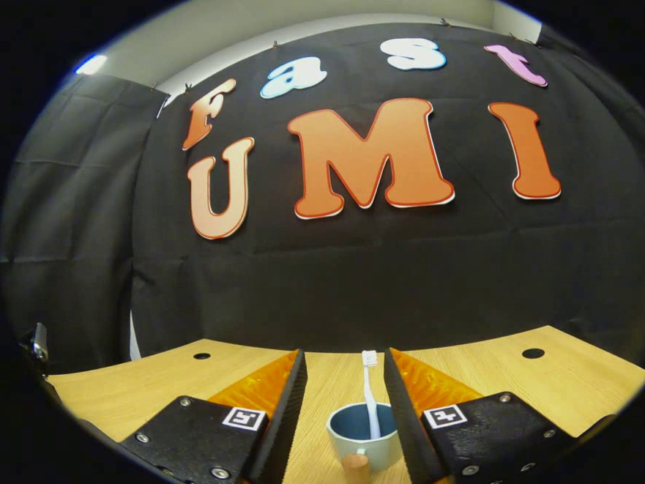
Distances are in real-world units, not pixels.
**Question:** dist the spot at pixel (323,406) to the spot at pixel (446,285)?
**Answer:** 357 millimeters

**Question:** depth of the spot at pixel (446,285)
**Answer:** 428 millimeters

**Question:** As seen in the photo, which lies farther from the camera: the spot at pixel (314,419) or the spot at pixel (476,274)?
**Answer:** the spot at pixel (476,274)

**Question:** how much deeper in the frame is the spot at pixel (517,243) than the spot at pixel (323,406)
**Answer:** 76 millimeters

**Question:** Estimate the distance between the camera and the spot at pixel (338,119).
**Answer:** 482 millimeters

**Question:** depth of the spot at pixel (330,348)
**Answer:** 518 millimeters

